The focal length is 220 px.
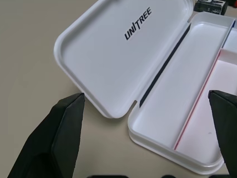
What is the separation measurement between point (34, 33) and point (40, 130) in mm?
274

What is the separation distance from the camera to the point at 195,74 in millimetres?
235

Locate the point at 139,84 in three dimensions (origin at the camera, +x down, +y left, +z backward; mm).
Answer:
(-4, -22, -223)

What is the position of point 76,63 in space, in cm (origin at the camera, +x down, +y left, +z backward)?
(-2.1, 3.4, -18.1)

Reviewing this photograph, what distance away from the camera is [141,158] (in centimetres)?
18.6

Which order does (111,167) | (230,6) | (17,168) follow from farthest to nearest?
(230,6)
(111,167)
(17,168)

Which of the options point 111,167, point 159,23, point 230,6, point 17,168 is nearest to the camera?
point 17,168

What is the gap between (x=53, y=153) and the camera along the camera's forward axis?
81mm

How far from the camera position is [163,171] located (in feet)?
0.578

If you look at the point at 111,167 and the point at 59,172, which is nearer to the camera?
the point at 59,172

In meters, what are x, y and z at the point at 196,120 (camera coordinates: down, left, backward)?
(0.030, -0.074, -0.202)

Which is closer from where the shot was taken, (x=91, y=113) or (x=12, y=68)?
(x=91, y=113)

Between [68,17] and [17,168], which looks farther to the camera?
[68,17]

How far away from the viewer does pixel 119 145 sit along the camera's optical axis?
7.75 inches

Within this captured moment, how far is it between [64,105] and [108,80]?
0.099 m

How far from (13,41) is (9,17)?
0.235 ft

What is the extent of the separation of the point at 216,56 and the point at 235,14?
0.372 ft

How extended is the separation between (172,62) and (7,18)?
0.930 ft

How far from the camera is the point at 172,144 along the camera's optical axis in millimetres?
189

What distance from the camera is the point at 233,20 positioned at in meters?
0.268

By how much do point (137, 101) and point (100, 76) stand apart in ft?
0.151

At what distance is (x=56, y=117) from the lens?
0.313 feet

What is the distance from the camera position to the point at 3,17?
369mm
